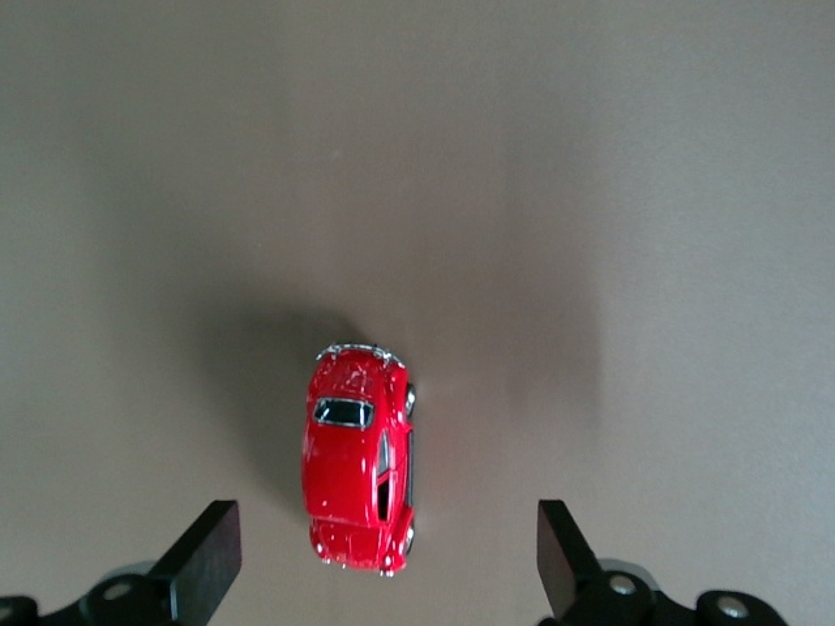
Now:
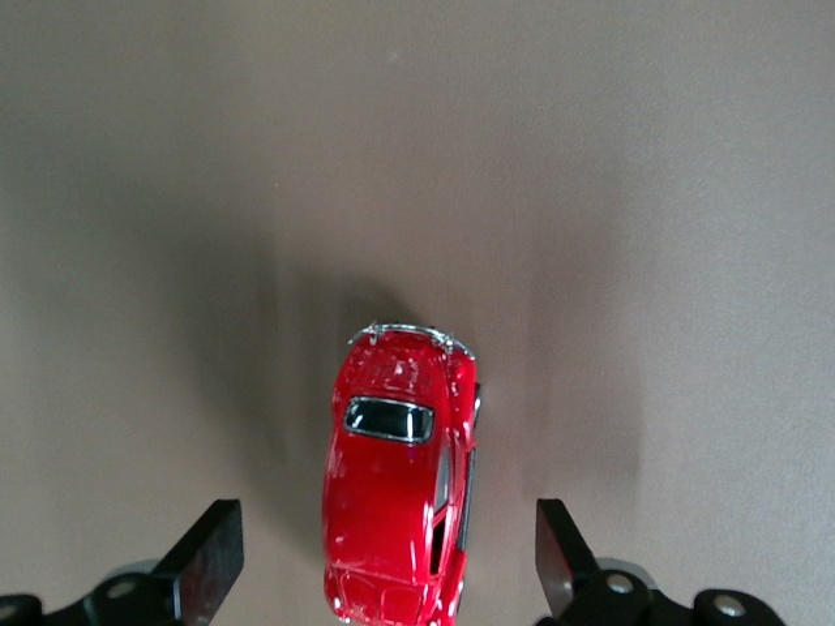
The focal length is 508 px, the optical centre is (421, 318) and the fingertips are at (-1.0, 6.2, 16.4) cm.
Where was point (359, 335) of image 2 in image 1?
[323, 353]
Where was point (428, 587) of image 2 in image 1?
[381, 532]
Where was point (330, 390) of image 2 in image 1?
[304, 393]
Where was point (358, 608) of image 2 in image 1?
[334, 552]
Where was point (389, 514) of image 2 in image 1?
[348, 480]
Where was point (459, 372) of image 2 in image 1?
[394, 376]
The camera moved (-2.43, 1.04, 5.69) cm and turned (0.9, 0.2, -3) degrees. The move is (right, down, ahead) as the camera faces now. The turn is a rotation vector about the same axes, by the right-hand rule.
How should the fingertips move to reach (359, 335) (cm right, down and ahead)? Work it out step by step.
Same point in image 1: (323, 353)
Lens distortion: small
With the camera's turn undone = (323, 353) rotated by (-0.9, -0.2, 3) degrees = (319, 356)
Shift in x = 319 - 359 = -40 px
Pixels from centre = 319 - 421 = -102 px
Depth = (focal length · move right - pixels from centre · move ahead) / shift = (508 · (-2.43) - (-102) · 5.69) / (-40) = (-1234.44 - (-580.38)) / (-40) = -654.06 / (-40) = 16.4 cm
Right of the camera = (x - centre x) · depth / focal length = (359 - 421) · 16.4 / 508 = -2.0 cm
Down from the camera = (y - centre y) · depth / focal length = (335 - 318) · 16.4 / 508 = 0.5 cm
Offset = (right, down, depth) - fingertips = (-2.0, 0.5, 16.4) - (-1.0, 6.2, 16.4) = (-1.0, -5.7, 0.0) cm
Is that point where the fingertips would close? no
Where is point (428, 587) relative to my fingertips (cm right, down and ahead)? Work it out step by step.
Same point in image 1: (381, 532)
Lens distortion: small
With the camera's turn undone = (381, 532) rotated by (-0.9, -0.2, 3) degrees = (368, 539)
Shift in x = 368 - 428 = -60 px
Pixels from centre = 368 - 421 = -53 px
Depth = (focal length · move right - pixels from centre · move ahead) / shift = (508 · (-2.43) - (-53) · 5.69) / (-60) = (-1234.44 - (-301.57)) / (-60) = -932.87 / (-60) = 15.5 cm
Right of the camera = (x - centre x) · depth / focal length = (428 - 421) · 15.5 / 508 = 0.2 cm
Down from the camera = (y - centre y) · depth / focal length = (587 - 318) · 15.5 / 508 = 8.2 cm
Offset = (right, down, depth) - fingertips = (0.2, 8.2, 15.5) - (-1.0, 6.2, 16.4) = (1.2, 2.0, -0.9) cm
Is that point where the fingertips would close? no
